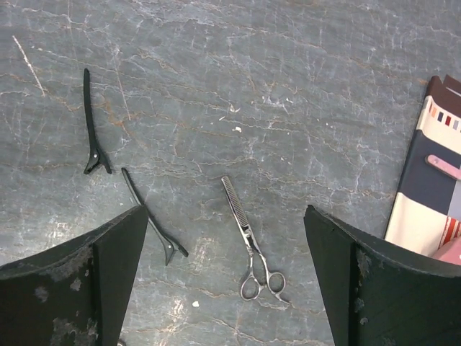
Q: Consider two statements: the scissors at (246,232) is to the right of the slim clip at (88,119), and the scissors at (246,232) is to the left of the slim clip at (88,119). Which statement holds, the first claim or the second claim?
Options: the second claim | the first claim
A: the first claim
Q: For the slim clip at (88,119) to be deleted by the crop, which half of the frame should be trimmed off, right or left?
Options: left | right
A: left
